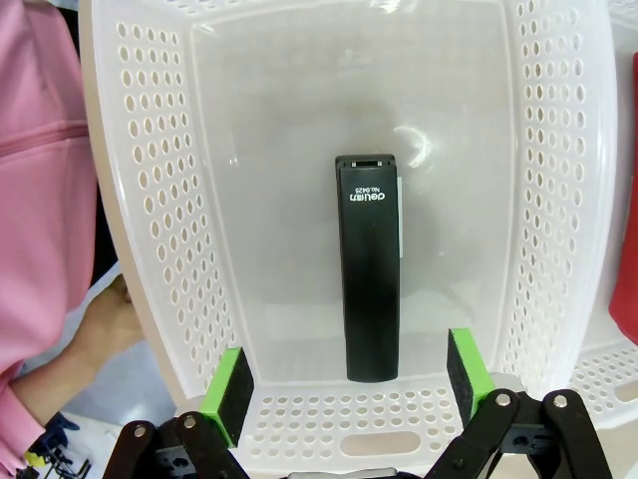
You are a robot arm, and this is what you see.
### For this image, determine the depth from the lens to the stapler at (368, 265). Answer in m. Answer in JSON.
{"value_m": 0.173}

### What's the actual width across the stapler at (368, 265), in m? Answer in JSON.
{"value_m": 0.028}

